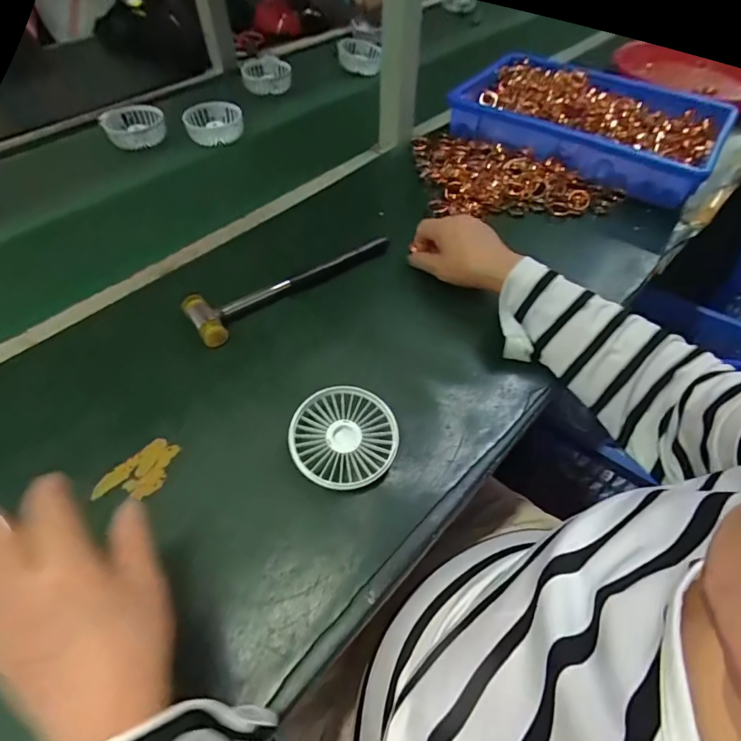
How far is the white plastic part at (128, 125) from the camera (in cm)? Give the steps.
Opposite edges: (99, 125), (166, 126)
True span ≈ 10.3 cm
Span in pixels = √((166 - 99)² + (126 - 125)²) = 67 px
Focal length ≈ 450 px
Depth = focal length × true span / span in pixels = 450 × 10.3 / 67 = 69.2 cm
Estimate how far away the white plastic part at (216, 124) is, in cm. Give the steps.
Opposite edges: (181, 120), (243, 120)
True span ≈ 9.6 cm
Span in pixels = 243 - 181 = 62 px
Depth = focal length × true span / span in pixels = 450 × 9.6 / 62 = 69.7 cm
